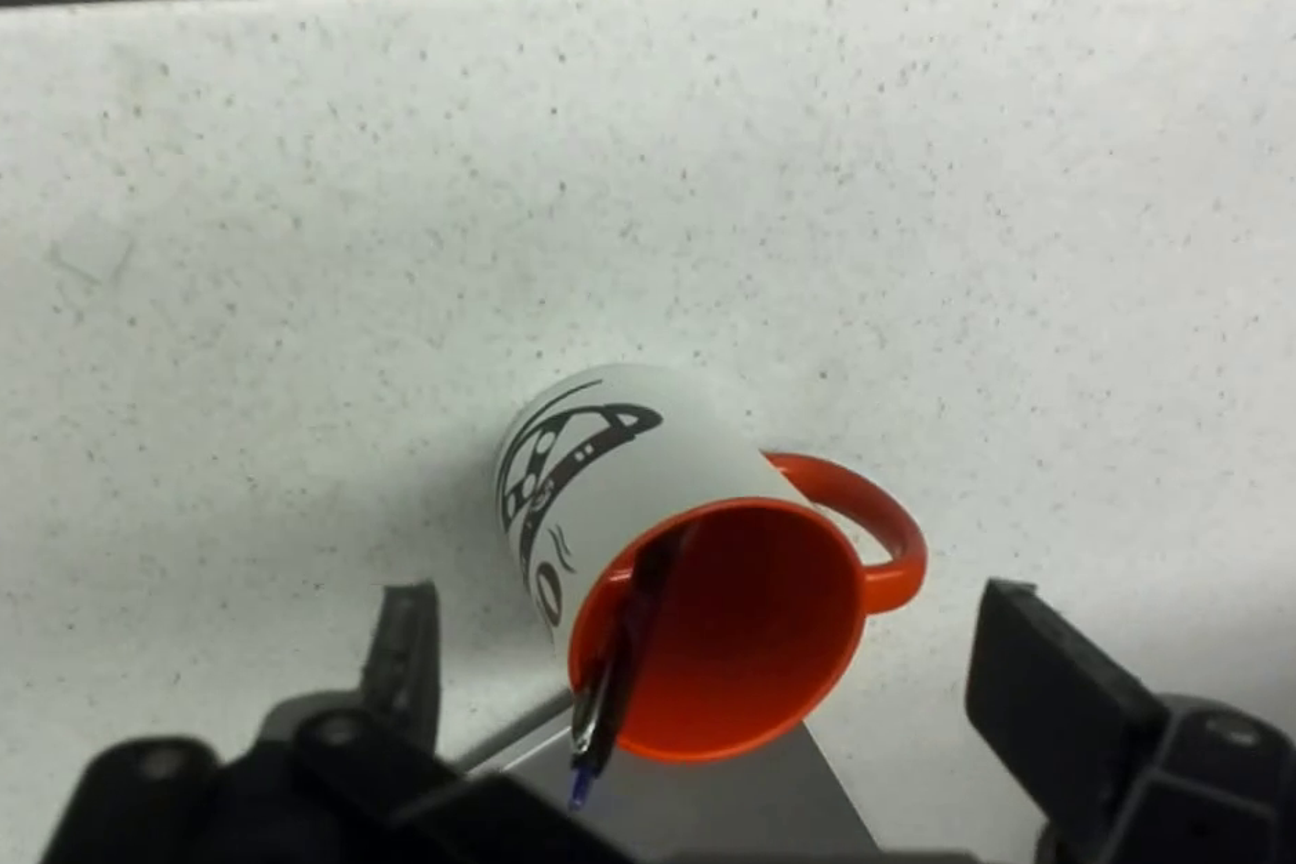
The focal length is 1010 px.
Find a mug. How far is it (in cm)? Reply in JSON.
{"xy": [627, 467], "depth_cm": 27.1}
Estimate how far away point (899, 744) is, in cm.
44.0
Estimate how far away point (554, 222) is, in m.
0.305
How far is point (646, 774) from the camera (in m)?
0.396
